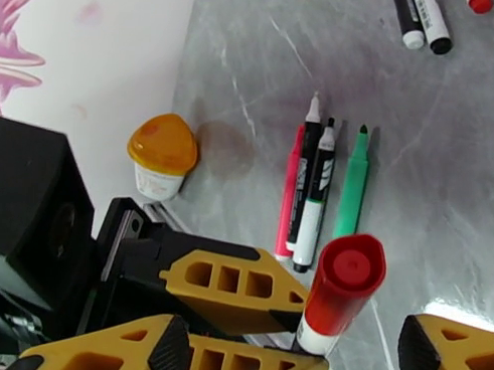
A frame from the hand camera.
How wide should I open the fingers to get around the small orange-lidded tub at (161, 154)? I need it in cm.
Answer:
About 9.3 centimeters.
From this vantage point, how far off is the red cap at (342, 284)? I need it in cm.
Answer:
Somewhere near 9.1 centimeters.
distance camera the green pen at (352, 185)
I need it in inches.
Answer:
Estimated at 12.4 inches.
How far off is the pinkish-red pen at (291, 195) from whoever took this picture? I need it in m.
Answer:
Approximately 0.371 meters.
